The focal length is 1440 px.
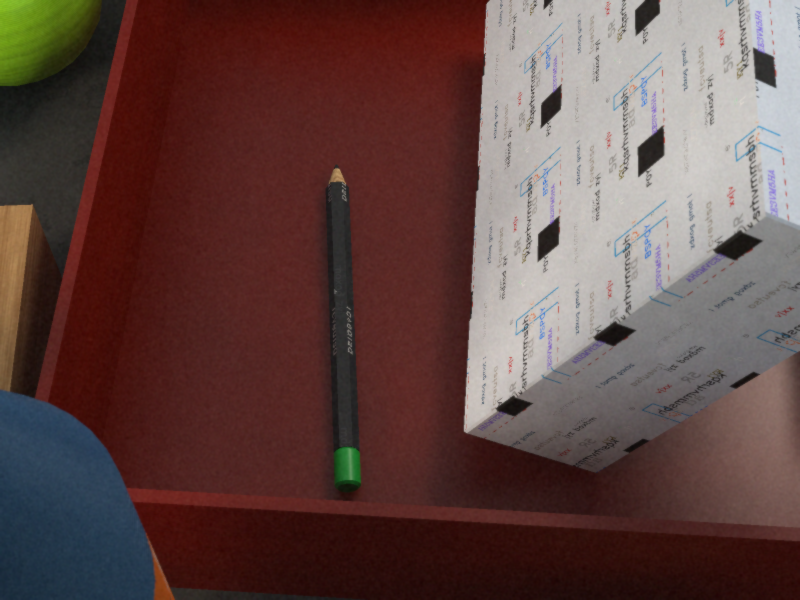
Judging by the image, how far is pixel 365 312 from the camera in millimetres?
566

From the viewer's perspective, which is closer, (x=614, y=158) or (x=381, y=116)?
(x=614, y=158)

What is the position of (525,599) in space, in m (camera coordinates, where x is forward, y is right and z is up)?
(0.496, 0.043, -0.103)

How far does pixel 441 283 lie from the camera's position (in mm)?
573

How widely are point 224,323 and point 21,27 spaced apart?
0.15 meters

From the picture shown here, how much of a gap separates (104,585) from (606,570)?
0.20 metres

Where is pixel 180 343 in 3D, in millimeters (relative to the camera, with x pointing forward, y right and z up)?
(560, -86, -17)

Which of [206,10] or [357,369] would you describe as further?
[206,10]

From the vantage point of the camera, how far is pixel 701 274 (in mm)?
410

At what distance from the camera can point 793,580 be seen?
0.46m

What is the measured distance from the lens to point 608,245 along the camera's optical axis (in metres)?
0.46

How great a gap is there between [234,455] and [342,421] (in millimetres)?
42

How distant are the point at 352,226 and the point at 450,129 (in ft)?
0.21

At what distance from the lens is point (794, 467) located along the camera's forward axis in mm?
528

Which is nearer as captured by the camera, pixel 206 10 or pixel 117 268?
pixel 117 268

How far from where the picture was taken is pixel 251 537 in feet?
1.53

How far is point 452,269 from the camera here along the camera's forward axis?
576mm

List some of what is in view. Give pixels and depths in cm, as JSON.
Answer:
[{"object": "pencil", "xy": [342, 336], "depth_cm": 55.0}]
